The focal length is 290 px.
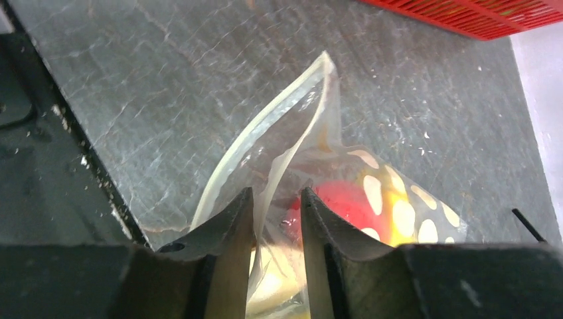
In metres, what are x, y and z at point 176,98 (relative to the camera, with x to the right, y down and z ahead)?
(-0.079, -0.048, 0.219)

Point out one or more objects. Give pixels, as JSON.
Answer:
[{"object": "zipper", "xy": [279, 109]}]

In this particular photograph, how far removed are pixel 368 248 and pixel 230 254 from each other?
0.135 feet

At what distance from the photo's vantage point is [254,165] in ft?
0.80

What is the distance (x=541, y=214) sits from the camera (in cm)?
57.7

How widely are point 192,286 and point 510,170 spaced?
633 mm

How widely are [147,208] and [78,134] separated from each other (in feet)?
0.22

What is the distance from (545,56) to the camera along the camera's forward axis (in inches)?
21.30

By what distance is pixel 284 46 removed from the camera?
273 mm

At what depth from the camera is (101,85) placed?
0.19 meters

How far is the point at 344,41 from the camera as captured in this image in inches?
12.42

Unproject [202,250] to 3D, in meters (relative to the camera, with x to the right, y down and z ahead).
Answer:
(-0.019, 0.022, 0.072)

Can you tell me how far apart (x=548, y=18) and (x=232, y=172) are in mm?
461

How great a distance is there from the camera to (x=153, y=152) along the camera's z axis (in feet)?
0.68

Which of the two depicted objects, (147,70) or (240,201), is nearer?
(240,201)

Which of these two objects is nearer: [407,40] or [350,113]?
[350,113]

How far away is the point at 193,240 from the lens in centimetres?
8.1

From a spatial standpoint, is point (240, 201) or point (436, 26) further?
point (436, 26)
